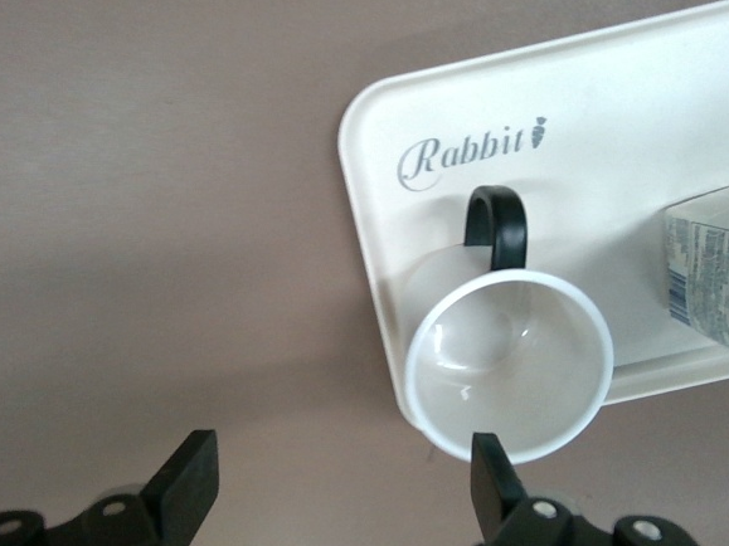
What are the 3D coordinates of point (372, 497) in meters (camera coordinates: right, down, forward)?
(0.005, 0.156, 0.335)

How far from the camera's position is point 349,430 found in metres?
0.322

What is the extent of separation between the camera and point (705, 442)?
32.6cm

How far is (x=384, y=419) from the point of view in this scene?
320 millimetres

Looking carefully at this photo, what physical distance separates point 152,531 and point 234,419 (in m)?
0.224

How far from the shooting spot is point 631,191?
282mm

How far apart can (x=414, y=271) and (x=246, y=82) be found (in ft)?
0.466

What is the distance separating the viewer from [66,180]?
28.1 centimetres

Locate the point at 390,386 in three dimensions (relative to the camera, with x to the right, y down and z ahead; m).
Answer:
(0.017, 0.074, 0.315)

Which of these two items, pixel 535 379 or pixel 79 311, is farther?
pixel 79 311

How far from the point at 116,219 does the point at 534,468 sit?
313 millimetres

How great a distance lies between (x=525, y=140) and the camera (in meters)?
0.274

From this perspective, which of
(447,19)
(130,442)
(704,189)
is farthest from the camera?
(130,442)

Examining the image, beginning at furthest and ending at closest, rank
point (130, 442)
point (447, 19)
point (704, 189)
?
point (130, 442), point (704, 189), point (447, 19)

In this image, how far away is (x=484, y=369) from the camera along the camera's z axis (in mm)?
306

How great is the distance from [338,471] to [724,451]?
0.877 ft

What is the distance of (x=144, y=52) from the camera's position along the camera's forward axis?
10.40 inches

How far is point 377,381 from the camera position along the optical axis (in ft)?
1.029

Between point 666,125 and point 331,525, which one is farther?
point 331,525

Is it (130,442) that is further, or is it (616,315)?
(130,442)

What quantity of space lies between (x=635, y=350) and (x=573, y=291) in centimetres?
13.7

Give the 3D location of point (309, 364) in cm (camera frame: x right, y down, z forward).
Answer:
(-3.5, 5.8, 31.0)

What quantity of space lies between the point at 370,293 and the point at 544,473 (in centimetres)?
17.8
